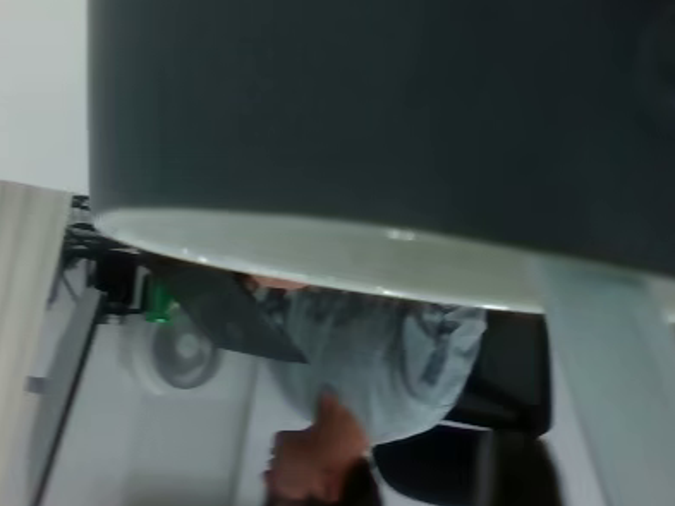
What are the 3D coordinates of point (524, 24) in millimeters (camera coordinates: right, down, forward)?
(17, -21, 95)

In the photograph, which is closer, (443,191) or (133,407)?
(443,191)

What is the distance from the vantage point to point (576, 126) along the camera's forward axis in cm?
9.6

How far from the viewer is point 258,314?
6.383 ft

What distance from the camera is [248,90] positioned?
0.102 m

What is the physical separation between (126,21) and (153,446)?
3.548 m

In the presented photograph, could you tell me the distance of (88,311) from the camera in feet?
6.760

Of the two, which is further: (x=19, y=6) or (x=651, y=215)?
(x=19, y=6)

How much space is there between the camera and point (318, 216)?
0.098 metres

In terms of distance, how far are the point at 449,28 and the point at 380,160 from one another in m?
0.014

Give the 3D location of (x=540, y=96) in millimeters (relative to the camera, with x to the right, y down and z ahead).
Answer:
(19, -14, 96)

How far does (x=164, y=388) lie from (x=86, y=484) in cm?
44.9

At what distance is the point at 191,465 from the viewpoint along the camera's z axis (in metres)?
3.566

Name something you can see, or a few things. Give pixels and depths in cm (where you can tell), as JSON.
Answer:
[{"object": "cup", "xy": [442, 24], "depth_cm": 9.5}, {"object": "person", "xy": [356, 419]}]

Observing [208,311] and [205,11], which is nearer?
[205,11]

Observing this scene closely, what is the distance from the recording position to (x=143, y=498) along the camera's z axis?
3541mm

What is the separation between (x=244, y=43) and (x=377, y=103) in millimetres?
15

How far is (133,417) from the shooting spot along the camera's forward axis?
11.587 feet
